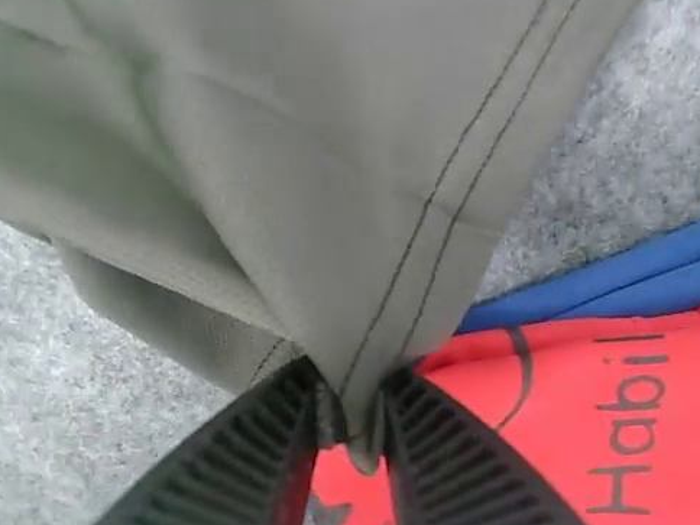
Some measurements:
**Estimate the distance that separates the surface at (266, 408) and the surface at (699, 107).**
The segment joining the surface at (266, 408) and the surface at (699, 107) has a length of 148 millimeters.

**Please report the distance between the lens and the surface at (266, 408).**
Seen from the camera, the surface at (266, 408) lies at a depth of 113 millimeters.

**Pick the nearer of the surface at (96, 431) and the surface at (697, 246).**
Of the surface at (697, 246) and the surface at (96, 431), the one nearer the lens is the surface at (697, 246).

